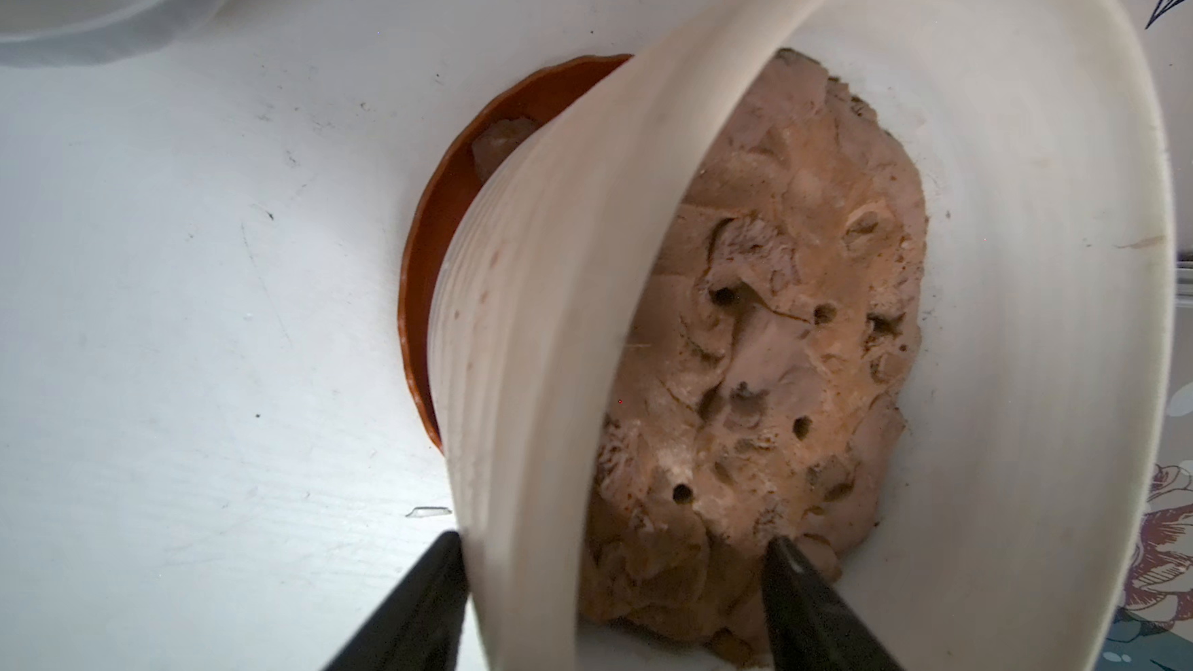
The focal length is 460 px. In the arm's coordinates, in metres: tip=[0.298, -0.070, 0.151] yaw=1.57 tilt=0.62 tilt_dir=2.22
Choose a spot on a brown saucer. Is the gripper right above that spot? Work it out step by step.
Brown saucer: pixel (553, 87)
Spot straight below the gripper: (475, 379)
Error right in the picture ≈ 0.038 m
Error up in the picture ≈ 0.126 m
Picture right, in the arm's axes = (cos(yaw), sin(yaw)) = (cos(1.57), sin(1.57)) = (0.001, 1.000)
Picture up, in the arm's axes = (-sin(yaw), cos(yaw)) = (-1.000, 0.001)
Move = error right * picture right + error up * picture up = 0.038 * (0.001, 1.000) + 0.126 * (-1.000, 0.001) = (-0.126, 0.038) m
Goal = tip + move = (0.298, -0.070) + (-0.126, 0.038) = (0.172, -0.032) m
Distance to move = sqrt((-0.126)^2 + 0.038^2) = 0.132 m
Lined up (within 0.02 m)? 0.132 >= 0.02, so no
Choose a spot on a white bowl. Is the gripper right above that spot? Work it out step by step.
White bowl: pixel (1019, 570)
Spot straight below the gripper: (475, 379)
Error right in the picture ≈ 0.130 m
Error up in the picture ≈ -0.036 m
Picture right, in the arm's axes = (cos(yaw), sin(yaw)) = (cos(1.57), sin(1.57)) = (0.001, 1.000)
Picture up, in the arm's axes = (-sin(yaw), cos(yaw)) = (-1.000, 0.001)
Move = error right * picture right + error up * picture up = 0.130 * (0.001, 1.000) + (-0.036) * (-1.000, 0.001) = (0.036, 0.130) m
Goal = tip + move = (0.298, -0.070) + (0.036, 0.130) = (0.334, 0.060) m
Distance to move = sqrt(0.036^2 + 0.130^2) = 0.135 m
Lined up (within 0.02 m)? 0.135 >= 0.02, so no
